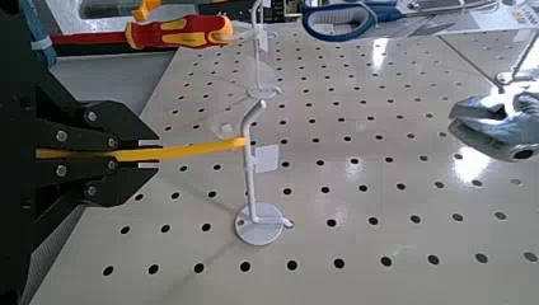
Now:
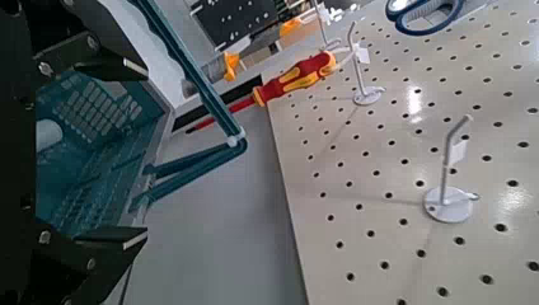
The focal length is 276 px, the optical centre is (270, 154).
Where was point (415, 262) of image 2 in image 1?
[187, 275]
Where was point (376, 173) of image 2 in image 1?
[217, 167]
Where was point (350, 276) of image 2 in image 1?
[108, 270]
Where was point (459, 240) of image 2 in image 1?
[245, 266]
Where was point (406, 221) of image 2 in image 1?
[208, 227]
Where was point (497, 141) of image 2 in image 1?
[344, 177]
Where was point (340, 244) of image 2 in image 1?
[125, 230]
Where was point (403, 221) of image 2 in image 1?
[206, 227]
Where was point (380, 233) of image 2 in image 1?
[175, 232]
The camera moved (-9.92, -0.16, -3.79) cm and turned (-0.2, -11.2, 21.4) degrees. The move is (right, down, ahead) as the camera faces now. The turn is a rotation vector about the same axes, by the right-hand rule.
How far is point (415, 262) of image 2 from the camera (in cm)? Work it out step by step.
In image 1: (187, 275)
Lens distortion: small
Without the rotation = (187, 275) rotated by (0.2, 11.2, -21.4) degrees = (290, 283)
Parallax in x = 290 − 415 = -125 px
Pixels from centre = 290 − 270 = 20 px
Depth = (focal length × move right − pixels from centre × move ahead) ÷ parallax = (276 × (-9.92) − 20 × (-3.79)) ÷ (-125) = (-2737.92 − (-75.8)) ÷ (-125) = -2662.12 ÷ (-125) = 21.3 cm
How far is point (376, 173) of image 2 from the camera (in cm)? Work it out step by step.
In image 1: (217, 167)
Lens distortion: small
Without the rotation = (217, 167) rotated by (0.2, 11.2, -21.4) degrees = (278, 174)
Parallax in x = 278 − 376 = -98 px
Pixels from centre = 278 − 270 = 8 px
Depth = (focal length × move right − pixels from centre × move ahead) ÷ parallax = (276 × (-9.92) − 8 × (-3.79)) ÷ (-98) = (-2737.92 − (-30.32)) ÷ (-98) = -2707.6 ÷ (-98) = 27.6 cm
